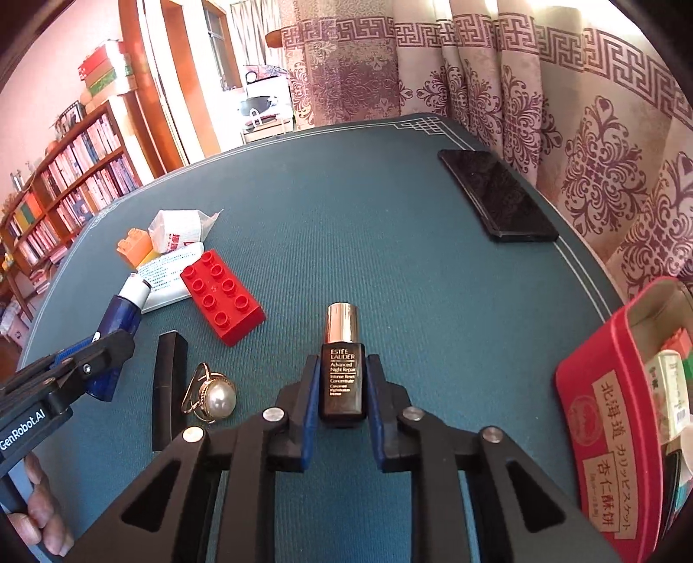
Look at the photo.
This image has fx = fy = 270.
Would you mind estimating how wide the small brown Estee Lauder bottle is in millimetres? Return JSON.
Answer:
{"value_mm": 18}
